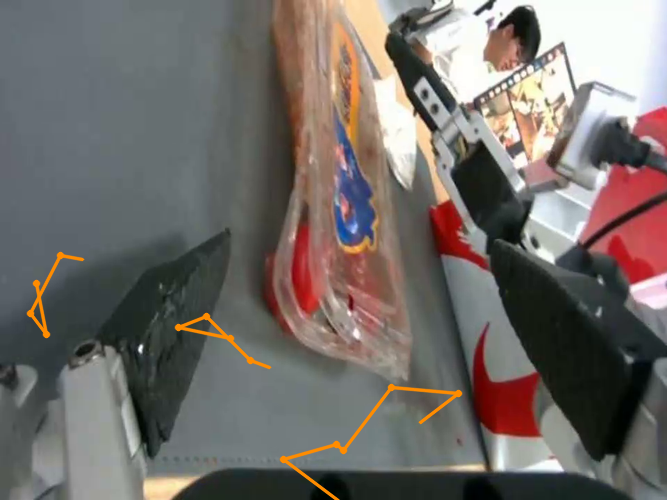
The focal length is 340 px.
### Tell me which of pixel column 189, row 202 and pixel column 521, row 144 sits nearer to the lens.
pixel column 189, row 202

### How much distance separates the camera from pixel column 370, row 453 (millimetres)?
200

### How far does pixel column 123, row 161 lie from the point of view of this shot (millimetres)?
120

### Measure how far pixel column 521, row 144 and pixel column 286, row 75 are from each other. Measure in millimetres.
1473

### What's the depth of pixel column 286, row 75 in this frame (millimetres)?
217

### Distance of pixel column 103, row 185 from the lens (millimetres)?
112

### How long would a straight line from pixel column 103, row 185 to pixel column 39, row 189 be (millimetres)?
18

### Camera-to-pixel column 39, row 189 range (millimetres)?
96

